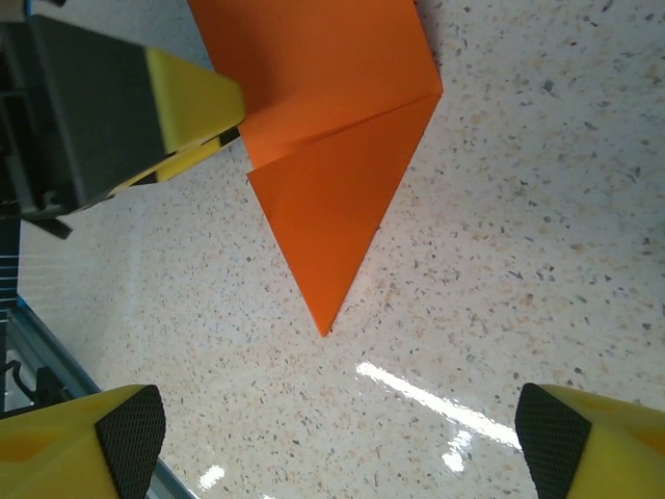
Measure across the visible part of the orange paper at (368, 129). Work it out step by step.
True size ≈ 8.8 cm
Edge pixels: (254, 168), (433, 107)
Size in the image = √((433 − 254)² + (168 − 107)²) = 189 px
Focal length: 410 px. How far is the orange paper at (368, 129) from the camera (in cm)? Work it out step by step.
Depth = focal length × true size / size in the image = 410 × 8.8 / 189 = 19.1 cm
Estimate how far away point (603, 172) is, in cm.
13.3
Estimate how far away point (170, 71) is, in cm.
13.9
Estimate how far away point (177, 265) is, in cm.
31.2
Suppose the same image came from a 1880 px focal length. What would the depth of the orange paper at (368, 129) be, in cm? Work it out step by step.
Depth = focal length × true size / size in the image = 1880 × 8.8 / 189 = 87.5 cm
